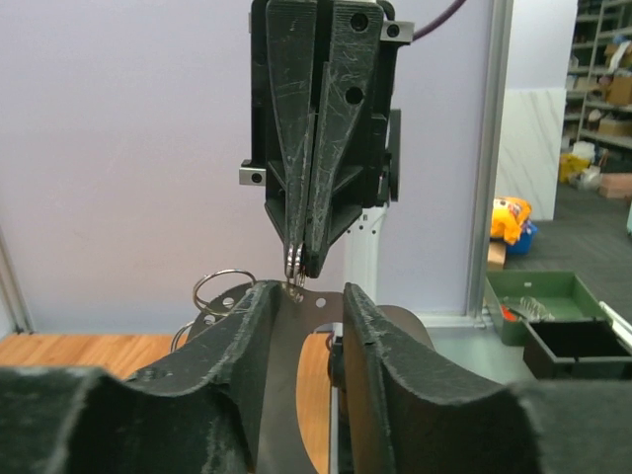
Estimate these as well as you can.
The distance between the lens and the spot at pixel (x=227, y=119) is 80 cm.
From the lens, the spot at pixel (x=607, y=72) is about 506 cm away.
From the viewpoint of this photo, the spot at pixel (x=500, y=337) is 82 cm away.
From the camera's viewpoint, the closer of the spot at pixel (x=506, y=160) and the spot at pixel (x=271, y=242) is the spot at pixel (x=271, y=242).
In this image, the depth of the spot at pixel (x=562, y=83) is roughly 362 cm.
